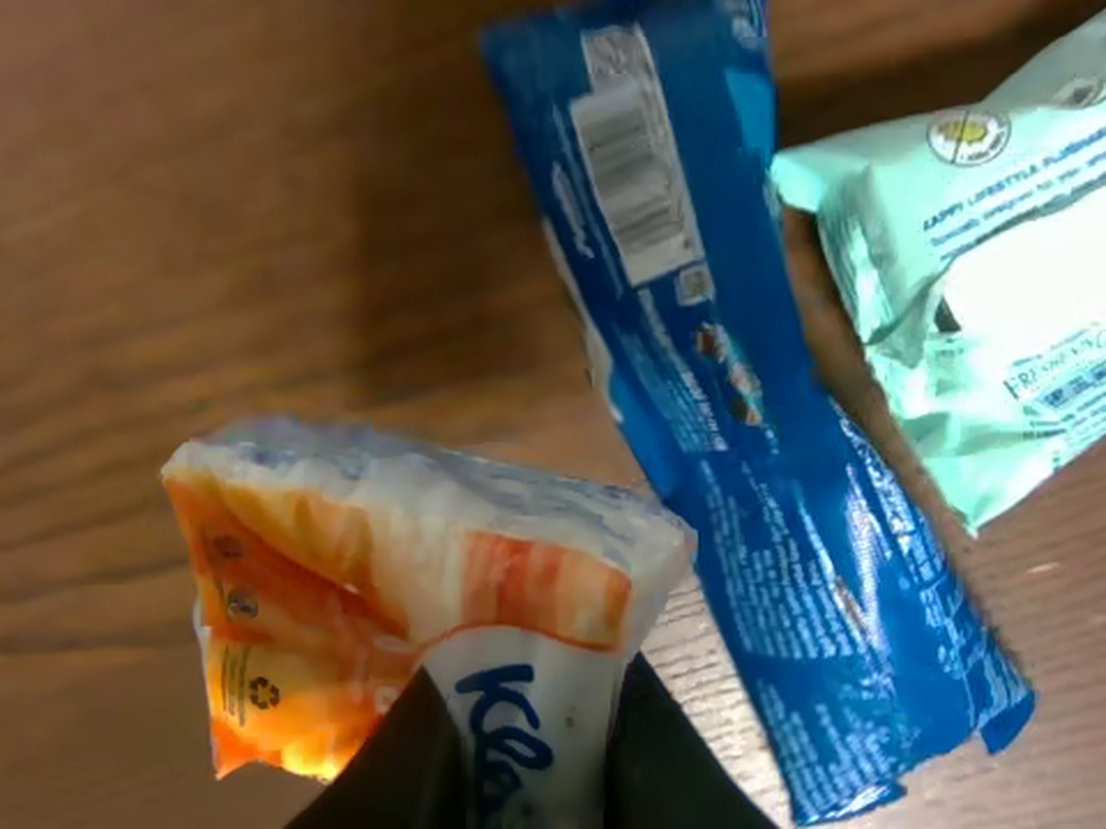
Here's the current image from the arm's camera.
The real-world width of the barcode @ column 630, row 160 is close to 1.6 cm.
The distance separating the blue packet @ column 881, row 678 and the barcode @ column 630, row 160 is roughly 10.9 cm.
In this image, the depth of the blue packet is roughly 14.3 cm.
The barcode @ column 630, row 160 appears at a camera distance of 13.6 cm.
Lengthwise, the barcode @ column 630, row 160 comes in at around 3.6 cm.
